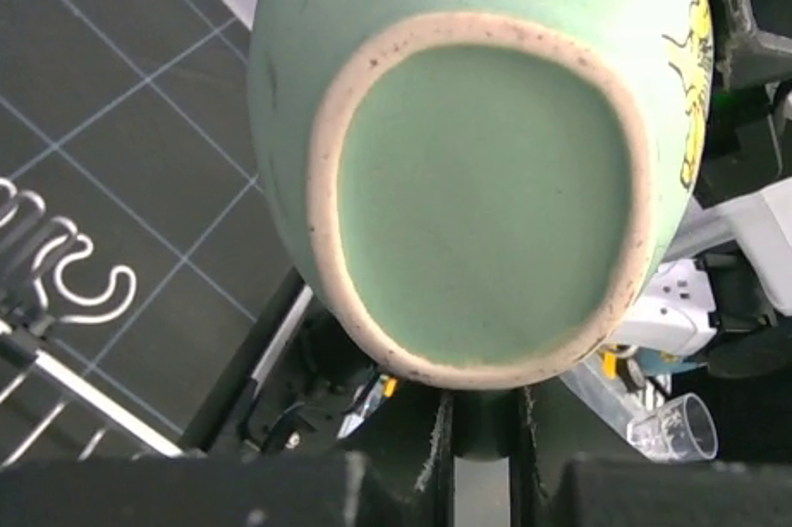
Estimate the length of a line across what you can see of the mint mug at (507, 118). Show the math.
True span ≈ 6.0 cm
Opposite edges: (251, 118), (703, 118)
Apparent span = 703 − 251 = 452 px
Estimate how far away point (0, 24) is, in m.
0.444
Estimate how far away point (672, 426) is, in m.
0.870
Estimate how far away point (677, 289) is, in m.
0.499
